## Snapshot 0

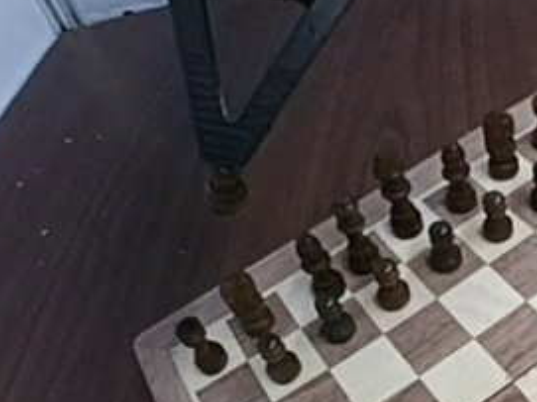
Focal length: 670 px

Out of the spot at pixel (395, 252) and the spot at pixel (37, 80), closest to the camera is the spot at pixel (395, 252).
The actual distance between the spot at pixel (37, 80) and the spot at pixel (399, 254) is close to 20.1 inches.
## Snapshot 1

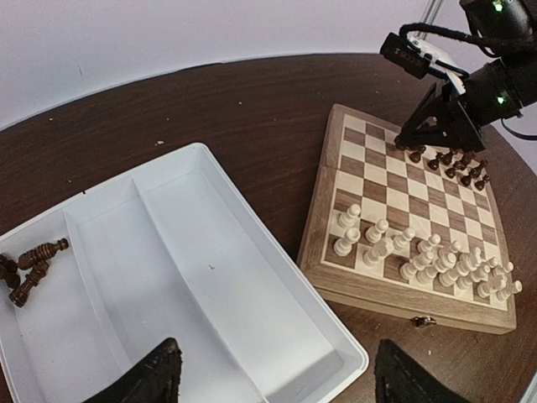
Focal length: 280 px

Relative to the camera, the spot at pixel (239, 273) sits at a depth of 10.1 inches.
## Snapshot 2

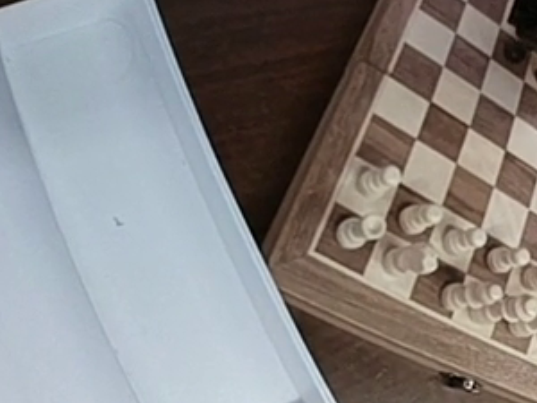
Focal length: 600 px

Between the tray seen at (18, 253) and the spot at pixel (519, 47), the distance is 13.4 inches.
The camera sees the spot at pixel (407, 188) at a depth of 13.4 inches.
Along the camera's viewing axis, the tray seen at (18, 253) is 11.6 inches out.
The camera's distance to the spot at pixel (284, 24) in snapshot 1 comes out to 19.3 inches.
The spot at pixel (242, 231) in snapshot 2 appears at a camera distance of 11.5 inches.
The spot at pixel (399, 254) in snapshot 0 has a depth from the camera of 13.1 inches.
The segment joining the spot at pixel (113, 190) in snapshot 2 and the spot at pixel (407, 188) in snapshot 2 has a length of 6.5 inches.
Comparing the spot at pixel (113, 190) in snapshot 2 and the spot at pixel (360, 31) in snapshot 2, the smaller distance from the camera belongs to the spot at pixel (113, 190) in snapshot 2.
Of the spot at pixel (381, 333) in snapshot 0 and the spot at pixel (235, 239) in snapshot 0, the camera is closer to the spot at pixel (381, 333) in snapshot 0.
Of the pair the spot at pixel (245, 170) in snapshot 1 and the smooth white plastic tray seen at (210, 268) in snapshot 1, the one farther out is the spot at pixel (245, 170) in snapshot 1.
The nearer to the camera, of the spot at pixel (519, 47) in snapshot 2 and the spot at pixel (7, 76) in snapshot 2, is the spot at pixel (7, 76) in snapshot 2.
